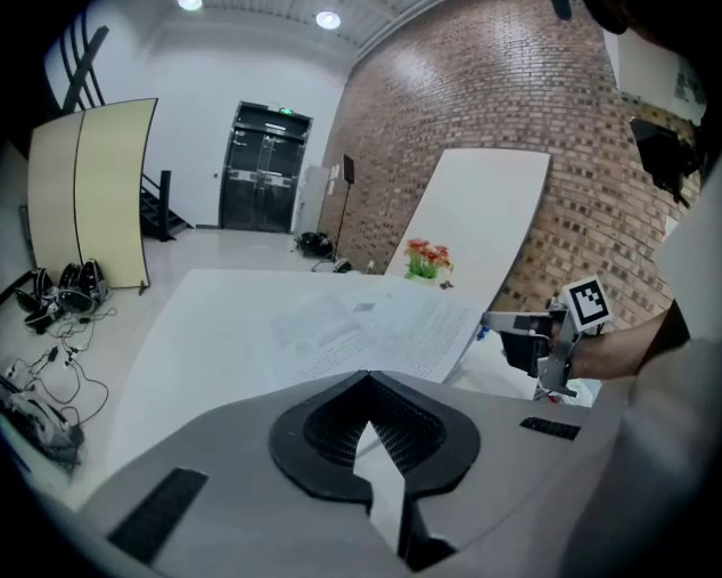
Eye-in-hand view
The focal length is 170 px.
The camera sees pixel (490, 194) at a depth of 0.9m.
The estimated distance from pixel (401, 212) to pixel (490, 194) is 1.0m.
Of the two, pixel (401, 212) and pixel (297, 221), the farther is pixel (297, 221).
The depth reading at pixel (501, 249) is 0.8m.
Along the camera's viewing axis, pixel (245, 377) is 0.2m out.
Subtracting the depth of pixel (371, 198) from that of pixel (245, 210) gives 1.6m.
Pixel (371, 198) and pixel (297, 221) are 2.7m apart.
